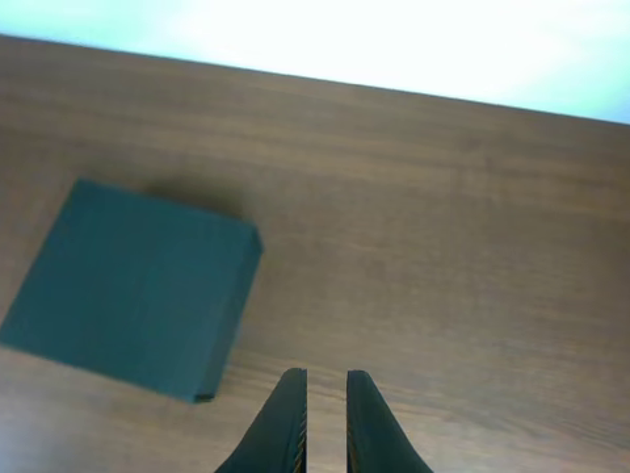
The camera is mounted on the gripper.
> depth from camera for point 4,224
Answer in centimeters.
~54.1 centimeters
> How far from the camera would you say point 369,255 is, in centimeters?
~52.3 centimeters
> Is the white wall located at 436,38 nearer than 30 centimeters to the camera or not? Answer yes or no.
no
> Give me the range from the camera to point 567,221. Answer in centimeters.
~53.6 centimeters
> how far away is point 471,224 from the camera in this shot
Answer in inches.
~21.1 inches
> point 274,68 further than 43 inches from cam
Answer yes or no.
no
